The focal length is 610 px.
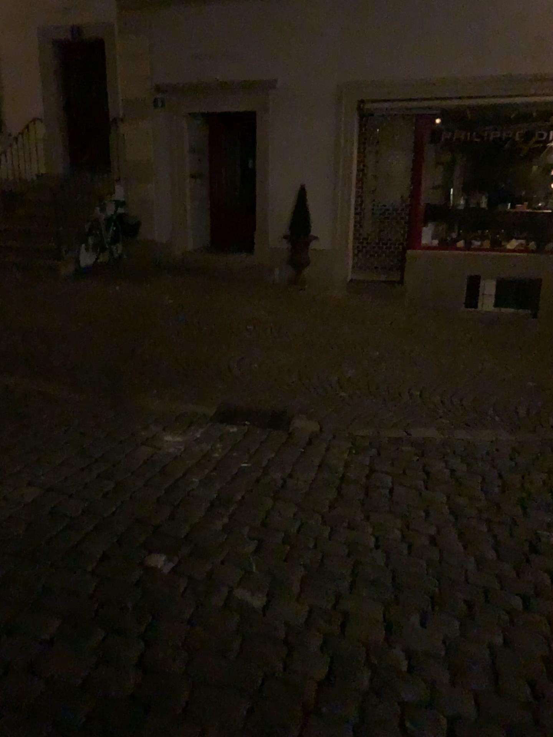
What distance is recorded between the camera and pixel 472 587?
2441 mm

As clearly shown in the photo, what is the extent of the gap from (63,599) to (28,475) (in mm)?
1063

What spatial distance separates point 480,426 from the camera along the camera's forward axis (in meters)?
4.50

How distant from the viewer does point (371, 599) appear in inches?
90.7

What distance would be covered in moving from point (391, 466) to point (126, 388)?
2053 millimetres

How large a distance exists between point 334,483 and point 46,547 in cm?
153

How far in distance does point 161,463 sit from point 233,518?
69 cm

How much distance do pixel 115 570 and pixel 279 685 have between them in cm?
81

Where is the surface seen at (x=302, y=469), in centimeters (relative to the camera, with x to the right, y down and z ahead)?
(15, 62, 350)

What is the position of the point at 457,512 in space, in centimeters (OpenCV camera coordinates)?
(92, 77, 310)

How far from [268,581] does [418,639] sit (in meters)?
0.59

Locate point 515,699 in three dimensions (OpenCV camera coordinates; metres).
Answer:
(0.73, 1.03, 1.86)

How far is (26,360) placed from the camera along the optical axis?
5.00 m

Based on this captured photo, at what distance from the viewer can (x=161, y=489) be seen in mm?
3051

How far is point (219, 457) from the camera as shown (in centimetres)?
354

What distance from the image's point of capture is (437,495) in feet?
10.8

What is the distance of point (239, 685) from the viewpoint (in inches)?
71.7

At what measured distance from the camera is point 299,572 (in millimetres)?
2436
